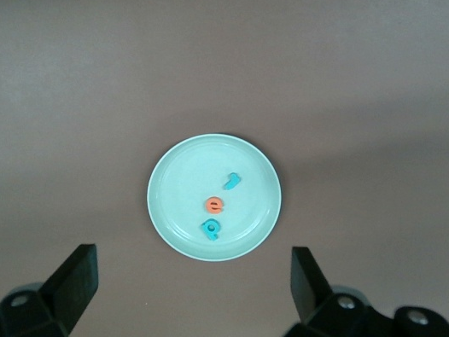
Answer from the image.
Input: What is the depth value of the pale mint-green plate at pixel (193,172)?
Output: 50 cm
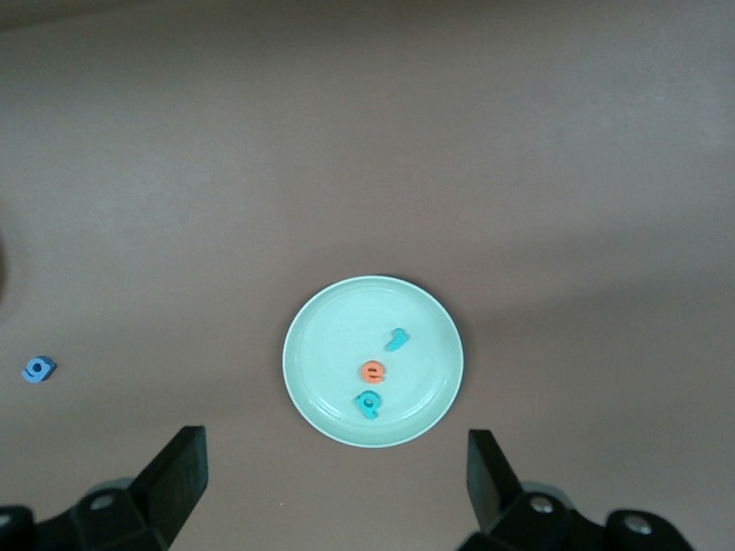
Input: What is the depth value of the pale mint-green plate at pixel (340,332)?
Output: 50 cm
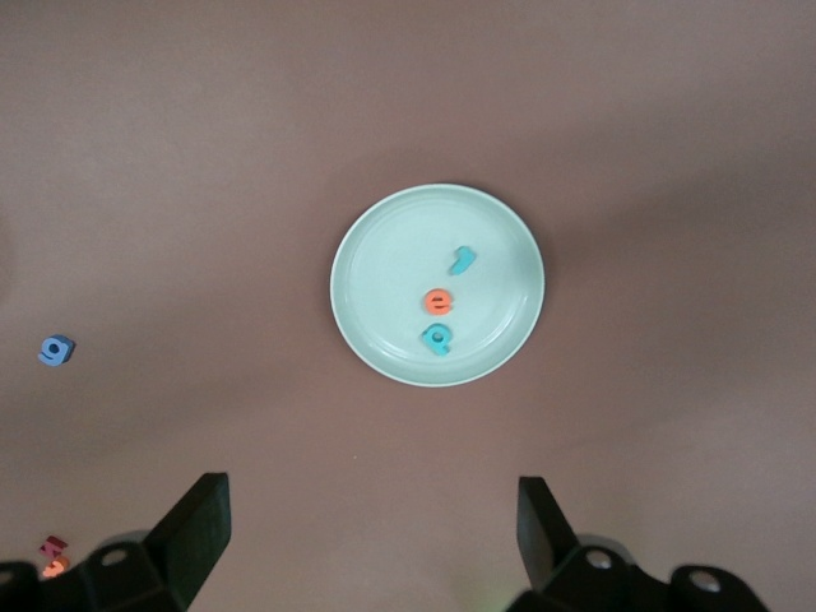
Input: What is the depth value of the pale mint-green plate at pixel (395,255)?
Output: 47 cm
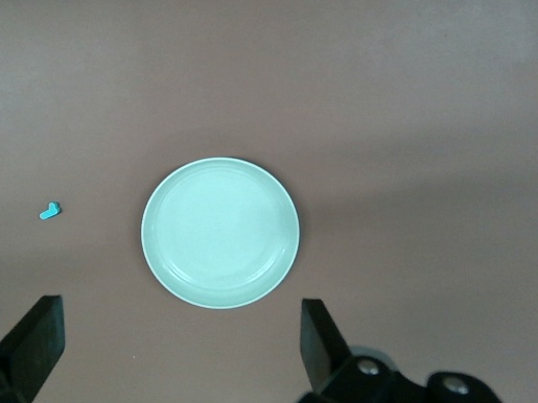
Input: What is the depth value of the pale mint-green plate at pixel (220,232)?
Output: 53 cm
